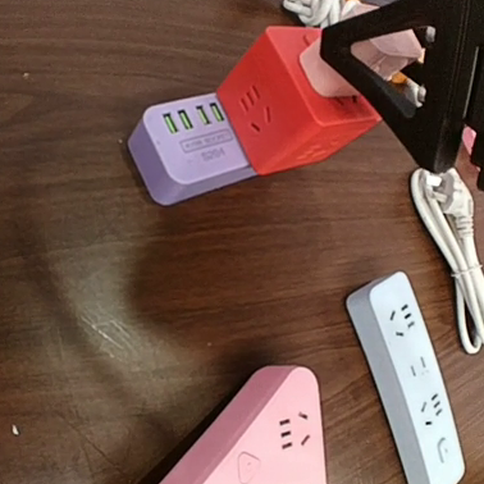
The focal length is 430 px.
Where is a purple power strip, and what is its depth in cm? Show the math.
Position in the image: (185, 149)
Edge pixels: (136, 164), (231, 131)
Apparent size = sqrt((231 - 136)^2 + (164 - 131)^2) = 101 px
True size: about 5.7 cm
Distance from the camera = focal length * true size / apparent size = 430 * 5.7 / 101 = 24.3 cm
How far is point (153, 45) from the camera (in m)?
0.262
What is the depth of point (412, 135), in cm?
13.4
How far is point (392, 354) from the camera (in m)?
0.259
